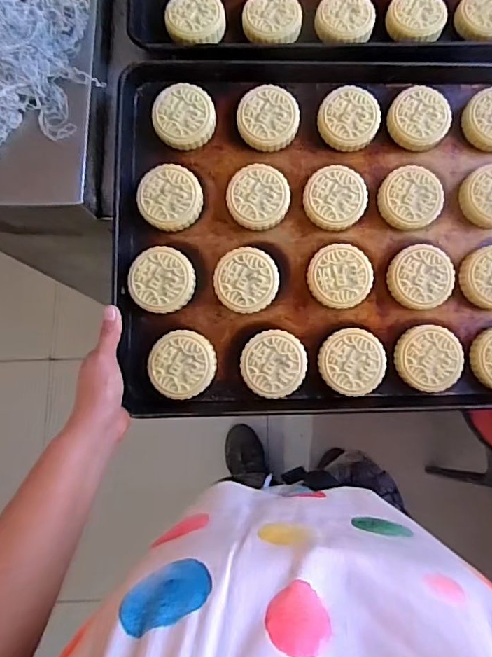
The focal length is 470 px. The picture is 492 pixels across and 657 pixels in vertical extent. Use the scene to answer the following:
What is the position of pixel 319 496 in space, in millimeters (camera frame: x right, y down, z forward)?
(66, 141, 429)

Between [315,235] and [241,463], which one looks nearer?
[315,235]

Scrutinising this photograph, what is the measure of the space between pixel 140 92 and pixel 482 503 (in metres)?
1.302

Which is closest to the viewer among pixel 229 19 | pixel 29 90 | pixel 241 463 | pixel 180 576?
pixel 180 576

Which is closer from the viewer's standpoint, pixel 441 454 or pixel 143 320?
pixel 143 320

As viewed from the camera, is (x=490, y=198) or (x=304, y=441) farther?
(x=304, y=441)

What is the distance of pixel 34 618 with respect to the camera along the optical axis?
0.391 metres

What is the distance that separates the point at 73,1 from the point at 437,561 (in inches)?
25.01

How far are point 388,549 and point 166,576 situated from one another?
134 mm

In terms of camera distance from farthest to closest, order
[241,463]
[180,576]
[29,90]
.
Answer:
1. [241,463]
2. [29,90]
3. [180,576]

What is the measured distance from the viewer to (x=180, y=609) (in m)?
0.265

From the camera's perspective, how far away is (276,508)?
38.3cm

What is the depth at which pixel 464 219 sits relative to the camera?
0.535m

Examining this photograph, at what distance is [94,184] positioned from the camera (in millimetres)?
537

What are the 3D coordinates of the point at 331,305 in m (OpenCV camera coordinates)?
(0.097, -0.030, 0.523)

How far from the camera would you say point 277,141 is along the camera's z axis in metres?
0.523

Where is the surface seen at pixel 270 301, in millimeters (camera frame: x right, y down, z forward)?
(30, -34, 530)

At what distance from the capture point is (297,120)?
0.524m

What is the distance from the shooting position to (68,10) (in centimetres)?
51.1

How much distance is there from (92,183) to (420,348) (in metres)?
0.406

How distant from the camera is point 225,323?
1.786ft

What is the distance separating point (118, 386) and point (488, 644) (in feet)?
1.150

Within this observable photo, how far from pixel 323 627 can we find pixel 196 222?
16.10 inches
